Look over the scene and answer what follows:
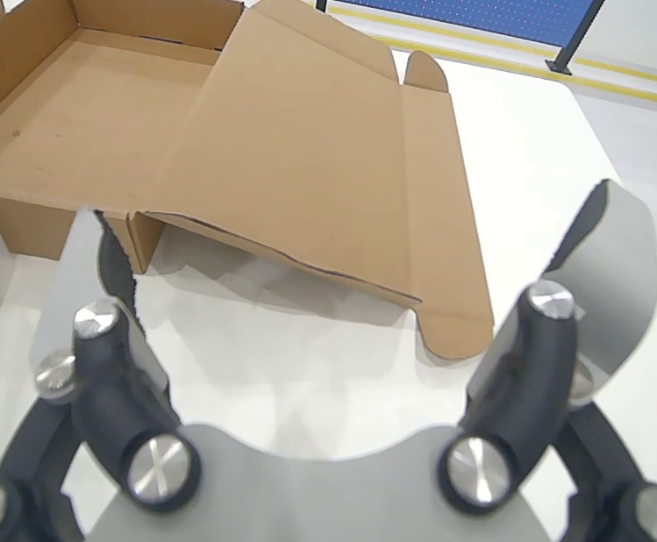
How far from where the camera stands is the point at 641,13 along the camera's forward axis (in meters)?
1.988

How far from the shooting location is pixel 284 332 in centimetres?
30.3

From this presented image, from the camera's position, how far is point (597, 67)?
2.317 m

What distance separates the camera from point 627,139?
191.3cm

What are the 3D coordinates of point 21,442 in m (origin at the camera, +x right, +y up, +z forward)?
(-0.055, -0.031, 0.079)

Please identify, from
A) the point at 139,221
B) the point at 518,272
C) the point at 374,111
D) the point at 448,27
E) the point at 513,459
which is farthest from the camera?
the point at 448,27

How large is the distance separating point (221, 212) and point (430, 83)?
35.2 cm

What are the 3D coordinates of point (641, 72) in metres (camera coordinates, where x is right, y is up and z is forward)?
(1.952, 1.200, 2.347)

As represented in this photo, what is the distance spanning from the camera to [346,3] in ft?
7.010

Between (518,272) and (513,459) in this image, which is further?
(518,272)

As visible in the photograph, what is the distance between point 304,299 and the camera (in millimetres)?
318

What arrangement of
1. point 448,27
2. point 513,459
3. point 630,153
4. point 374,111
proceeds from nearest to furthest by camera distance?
point 513,459 → point 374,111 → point 630,153 → point 448,27

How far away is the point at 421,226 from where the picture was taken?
36.6 centimetres

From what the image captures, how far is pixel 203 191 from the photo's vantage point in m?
0.275

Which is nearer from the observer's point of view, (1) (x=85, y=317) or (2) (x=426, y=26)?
(1) (x=85, y=317)

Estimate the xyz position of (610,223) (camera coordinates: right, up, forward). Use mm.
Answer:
(60, 10, 87)

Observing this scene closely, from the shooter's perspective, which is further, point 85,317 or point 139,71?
point 139,71

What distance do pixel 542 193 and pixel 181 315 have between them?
364mm

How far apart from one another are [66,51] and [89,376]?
50.8 centimetres

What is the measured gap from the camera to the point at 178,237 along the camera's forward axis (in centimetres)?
32.9

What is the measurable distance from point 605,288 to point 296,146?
0.934 ft

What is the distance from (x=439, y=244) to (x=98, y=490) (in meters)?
0.283

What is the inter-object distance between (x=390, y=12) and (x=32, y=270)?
243.2 cm
